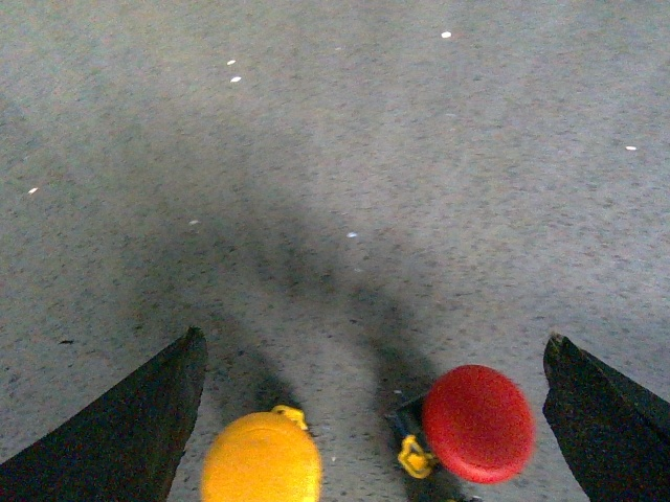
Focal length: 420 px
estimated depth of pixel column 606, row 355: 0.23 metres.
distance between pixel column 657, row 241 and pixel column 230, row 317: 0.27 metres.
pixel column 657, row 241 depth estimate: 0.27 metres.
depth to pixel column 412, row 266: 0.25 metres.
